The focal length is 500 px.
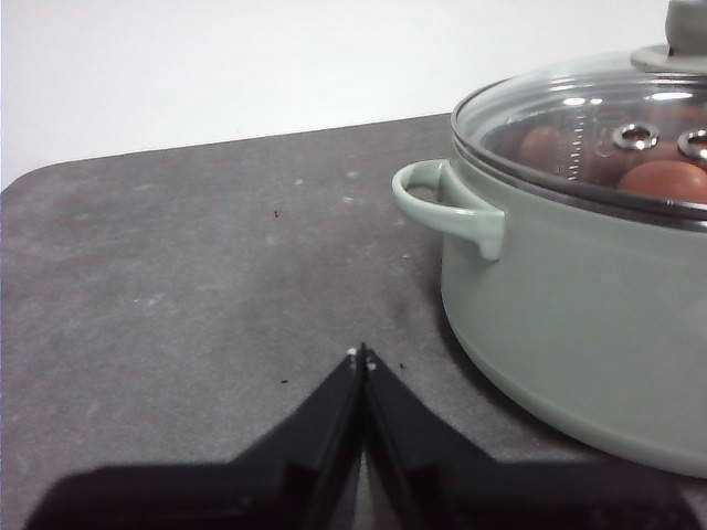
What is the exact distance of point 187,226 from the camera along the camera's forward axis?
0.504 meters

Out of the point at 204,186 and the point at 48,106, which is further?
the point at 48,106

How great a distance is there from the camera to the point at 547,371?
9.17 inches

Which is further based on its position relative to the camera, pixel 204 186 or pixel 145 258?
pixel 204 186

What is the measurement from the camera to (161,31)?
65.3 cm

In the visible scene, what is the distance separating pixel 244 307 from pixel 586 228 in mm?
258

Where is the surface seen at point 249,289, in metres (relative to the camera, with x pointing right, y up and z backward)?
(-0.089, -0.019, -0.398)

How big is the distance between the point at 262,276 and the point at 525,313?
0.241 m

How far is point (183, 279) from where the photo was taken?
41.7 cm

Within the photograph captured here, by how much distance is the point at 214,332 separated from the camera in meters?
0.354

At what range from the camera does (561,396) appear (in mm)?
233

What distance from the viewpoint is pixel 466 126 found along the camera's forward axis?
274 millimetres

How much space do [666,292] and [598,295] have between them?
2.4 centimetres

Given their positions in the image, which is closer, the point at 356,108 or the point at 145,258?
the point at 145,258

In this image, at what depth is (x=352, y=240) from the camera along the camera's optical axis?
0.452 metres

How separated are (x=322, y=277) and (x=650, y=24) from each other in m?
0.682

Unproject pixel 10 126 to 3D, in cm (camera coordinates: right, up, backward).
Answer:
(-47.6, 18.9, -68.1)

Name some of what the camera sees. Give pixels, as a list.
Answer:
- reddish-brown egg [665, 180]
- lid [586, 116]
